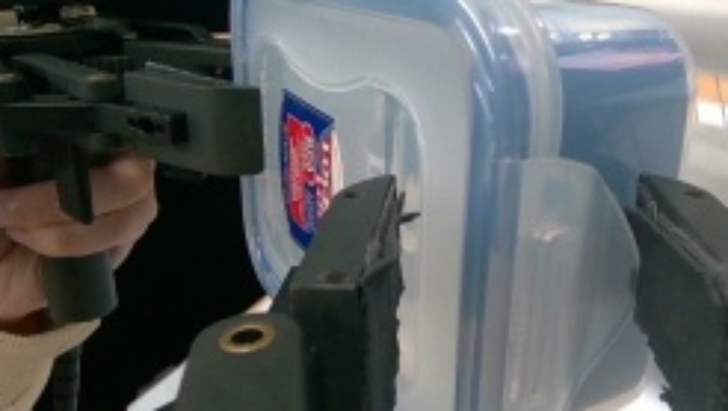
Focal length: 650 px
camera distance: pixel (x=10, y=300) less than pixel (x=590, y=39)?
Options: No | Yes

No

Pixel (x=590, y=39) to pixel (x=143, y=170), how far?
Options: 0.409m | 0.205m | 0.818m | 0.102m

0.205m

What depth would a depth sensor at the camera report for pixel (x=501, y=155)?
Options: 0.121m | 0.055m | 0.081m

0.081m

For this image, is the camera closer to pixel (x=28, y=134) or not, when compared with pixel (x=454, y=202)?
Options: No | Yes

No

camera to pixel (x=143, y=170) distance pls
Options: 0.134m | 0.502m | 0.259m

0.259m

